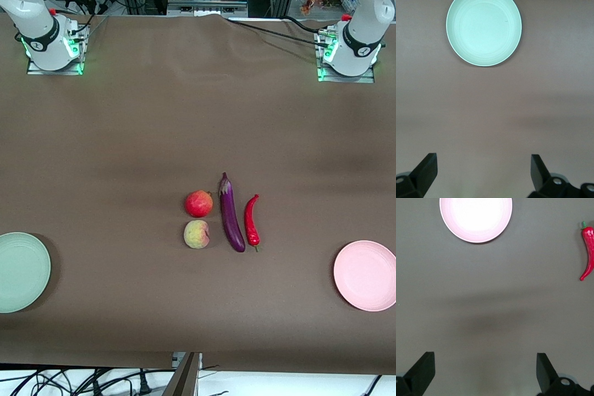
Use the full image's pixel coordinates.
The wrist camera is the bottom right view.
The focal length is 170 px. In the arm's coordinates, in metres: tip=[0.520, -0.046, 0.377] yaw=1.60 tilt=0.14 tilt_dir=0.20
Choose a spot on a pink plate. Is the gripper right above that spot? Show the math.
Pink plate: at (476, 211)
Where the gripper would land: (490, 283)
Offset right in the picture: about -0.036 m
Offset up in the picture: about 0.208 m
Picture right, in the arm's axes = (cos(yaw), sin(yaw)) = (cos(1.60), sin(1.60)) = (-0.029, 1.000)
Picture up, in the arm's axes = (-sin(yaw), cos(yaw)) = (-1.000, -0.029)
Move = offset right * picture right + offset up * picture up = -0.036 * (-0.029, 1.000) + 0.208 * (-1.000, -0.029) = (-0.207, -0.042) m
Goal = tip + move = (0.520, -0.046) + (-0.207, -0.042) = (0.313, -0.088) m
Length of the move = sqrt((-0.207)^2 + (-0.042)^2) = 0.211 m
Lined up (within 0.02 m)? 0.211 >= 0.02, so no
